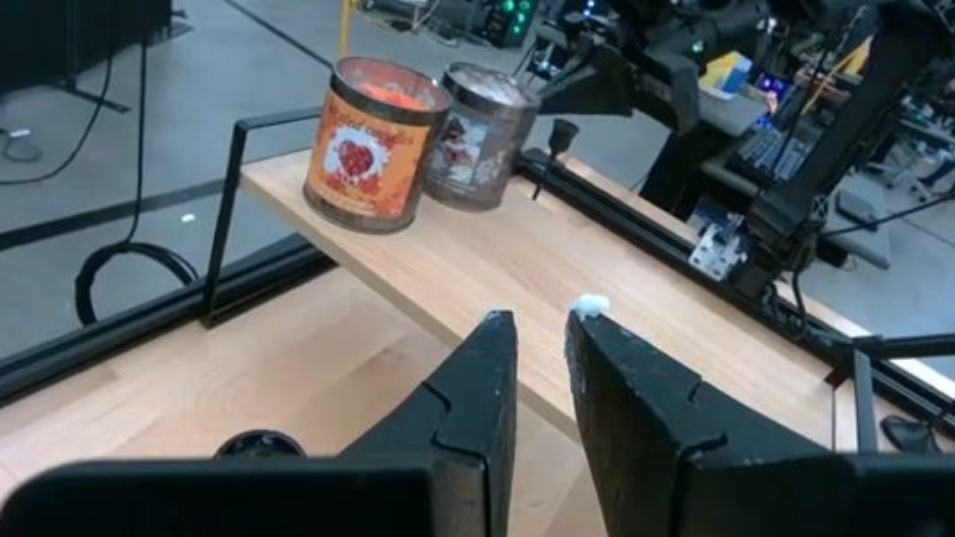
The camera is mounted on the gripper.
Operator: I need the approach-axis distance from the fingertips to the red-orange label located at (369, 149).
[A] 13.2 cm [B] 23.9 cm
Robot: [B] 23.9 cm
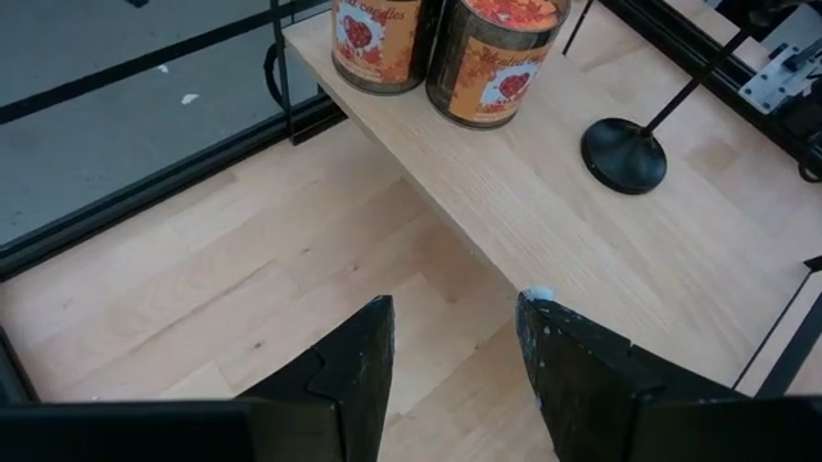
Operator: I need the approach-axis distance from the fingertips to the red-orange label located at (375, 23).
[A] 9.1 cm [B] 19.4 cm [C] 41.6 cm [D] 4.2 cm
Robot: [B] 19.4 cm
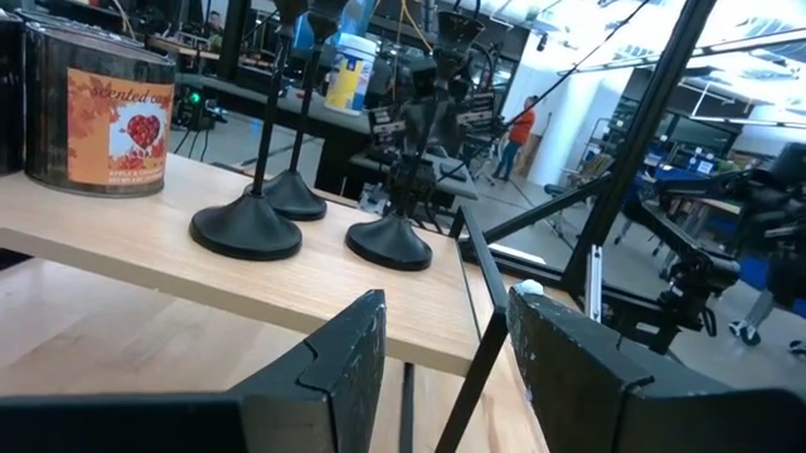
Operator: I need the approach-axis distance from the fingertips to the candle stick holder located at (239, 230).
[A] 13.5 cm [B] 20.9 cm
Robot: [A] 13.5 cm
